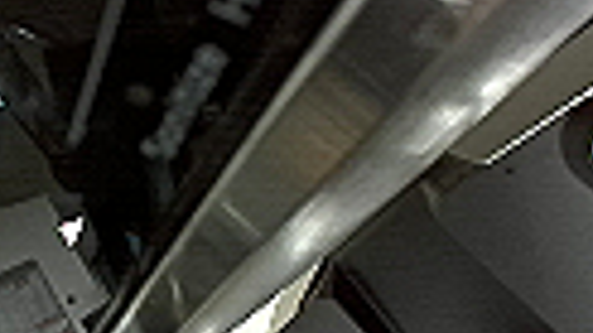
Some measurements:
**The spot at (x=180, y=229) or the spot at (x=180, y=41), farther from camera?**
The spot at (x=180, y=229)

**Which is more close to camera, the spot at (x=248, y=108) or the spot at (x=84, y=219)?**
The spot at (x=248, y=108)

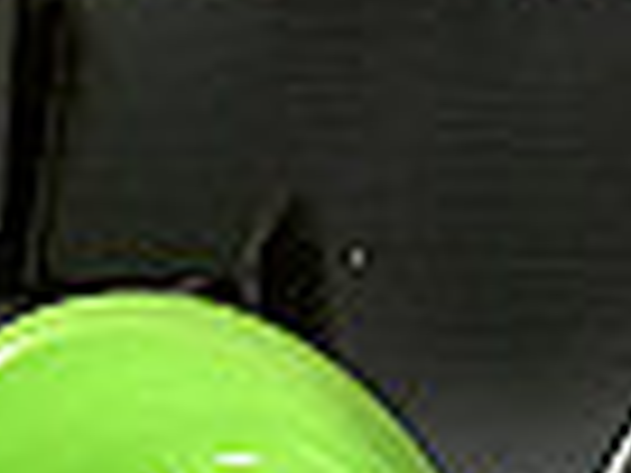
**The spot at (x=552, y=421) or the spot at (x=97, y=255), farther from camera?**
The spot at (x=97, y=255)

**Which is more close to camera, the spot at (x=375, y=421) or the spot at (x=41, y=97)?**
The spot at (x=375, y=421)

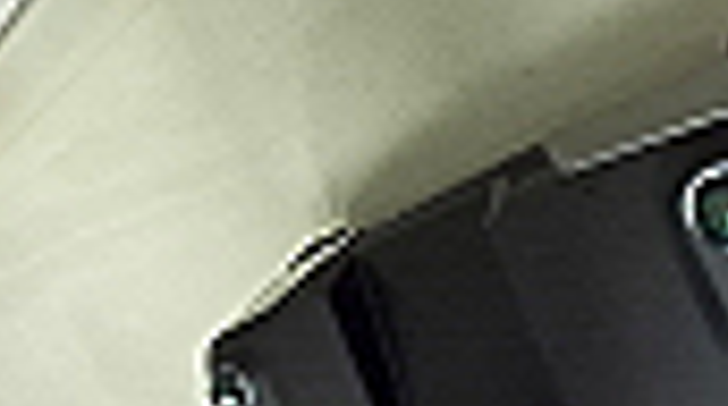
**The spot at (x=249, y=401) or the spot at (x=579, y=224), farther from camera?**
The spot at (x=249, y=401)

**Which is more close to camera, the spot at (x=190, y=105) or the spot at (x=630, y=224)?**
The spot at (x=630, y=224)

